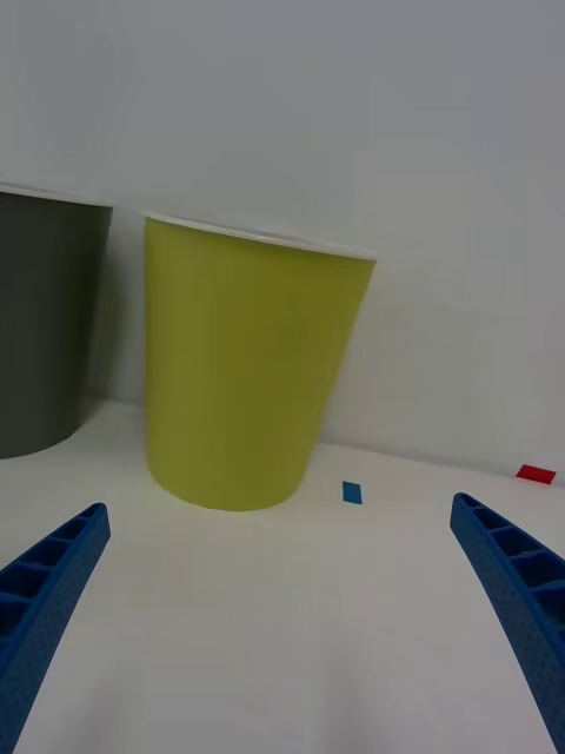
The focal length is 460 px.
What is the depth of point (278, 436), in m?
0.384
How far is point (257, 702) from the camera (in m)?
0.249
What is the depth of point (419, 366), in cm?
53.1
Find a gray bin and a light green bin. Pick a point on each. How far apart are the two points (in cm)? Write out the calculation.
Gray bin: at (46, 319), depth ~ 38.4 cm
Light green bin: at (241, 369), depth ~ 34.9 cm
Offset in the image plane ~ 17.2 cm
Depth offset = 38.4 - 34.9 = 3.5 cm
Straight-line distance = sqrt(offset in the image plane**2 + depth offset**2) = sqrt(17.2**2 + 3.5**2) = 17.6 cm
